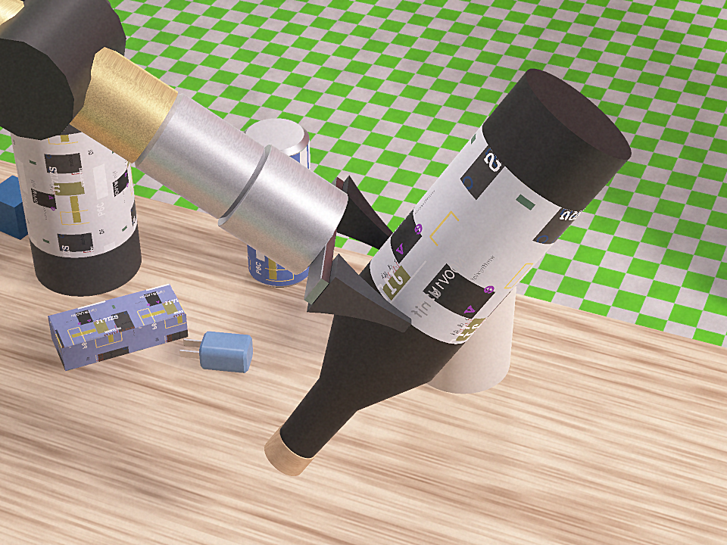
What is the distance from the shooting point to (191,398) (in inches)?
42.83

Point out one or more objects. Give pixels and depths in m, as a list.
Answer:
- bottle (460, 253): 0.829 m
- plug (221, 351): 1.097 m

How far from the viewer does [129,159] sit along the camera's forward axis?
0.83 meters

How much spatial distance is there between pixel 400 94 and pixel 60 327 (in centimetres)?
194.0

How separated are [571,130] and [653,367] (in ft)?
1.23

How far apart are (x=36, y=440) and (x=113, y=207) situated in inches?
7.82

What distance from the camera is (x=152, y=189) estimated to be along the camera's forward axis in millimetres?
2725

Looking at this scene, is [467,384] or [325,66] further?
[325,66]

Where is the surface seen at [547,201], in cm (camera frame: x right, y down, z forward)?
(10.2, -3.9, 80.9)

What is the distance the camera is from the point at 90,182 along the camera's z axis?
1117mm

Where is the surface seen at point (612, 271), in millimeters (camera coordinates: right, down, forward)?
(431, -2, 2533)

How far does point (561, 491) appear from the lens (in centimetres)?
101.5

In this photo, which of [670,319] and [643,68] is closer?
[670,319]

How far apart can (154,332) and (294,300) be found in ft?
0.39

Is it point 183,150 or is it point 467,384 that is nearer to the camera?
point 183,150

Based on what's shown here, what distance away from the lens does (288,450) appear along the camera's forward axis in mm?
930

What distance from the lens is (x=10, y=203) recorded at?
4.014 ft

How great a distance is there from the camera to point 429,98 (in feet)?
9.77
